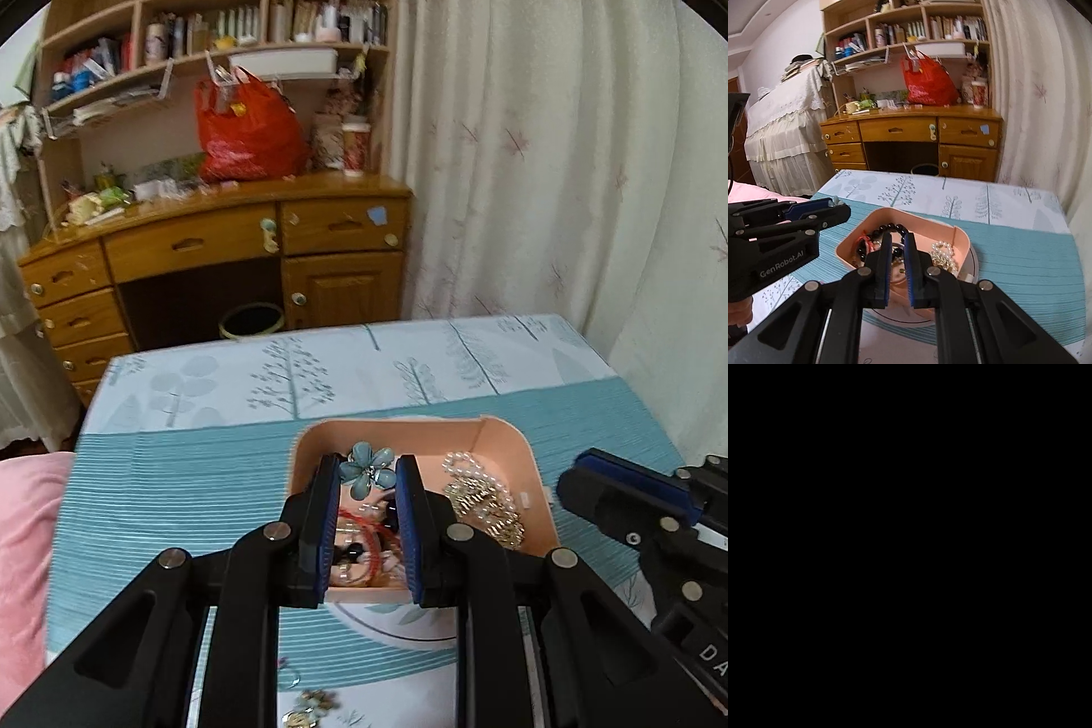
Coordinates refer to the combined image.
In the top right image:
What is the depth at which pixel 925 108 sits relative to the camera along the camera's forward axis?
3.191ft

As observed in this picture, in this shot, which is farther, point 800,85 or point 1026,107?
point 800,85

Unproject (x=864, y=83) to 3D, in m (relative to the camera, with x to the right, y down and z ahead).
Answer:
(-0.397, -0.899, 1.339)

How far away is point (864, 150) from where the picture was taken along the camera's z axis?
1121 millimetres

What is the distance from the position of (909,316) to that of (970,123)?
86.9 cm

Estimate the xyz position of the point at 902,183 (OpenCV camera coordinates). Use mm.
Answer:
(-18, 4, 442)

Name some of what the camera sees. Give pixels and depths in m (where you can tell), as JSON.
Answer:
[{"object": "pink box", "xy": [913, 217], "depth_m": 0.280}, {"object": "black bead bracelet", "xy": [894, 227]}, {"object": "round white plate", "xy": [973, 261], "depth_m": 0.241}]

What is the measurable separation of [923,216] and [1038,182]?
1.540 ft

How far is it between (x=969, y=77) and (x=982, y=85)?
249mm

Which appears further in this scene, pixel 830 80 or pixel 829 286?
pixel 830 80

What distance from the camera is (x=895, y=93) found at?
133.8 centimetres

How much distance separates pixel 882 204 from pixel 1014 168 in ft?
1.71

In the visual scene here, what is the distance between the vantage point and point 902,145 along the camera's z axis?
4.655ft

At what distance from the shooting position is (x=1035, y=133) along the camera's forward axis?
1.486ft

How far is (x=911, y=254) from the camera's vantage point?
8.9cm

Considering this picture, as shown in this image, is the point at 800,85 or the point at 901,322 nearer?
the point at 901,322

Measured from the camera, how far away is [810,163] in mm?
1173

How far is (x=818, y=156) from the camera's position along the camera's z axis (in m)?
1.22
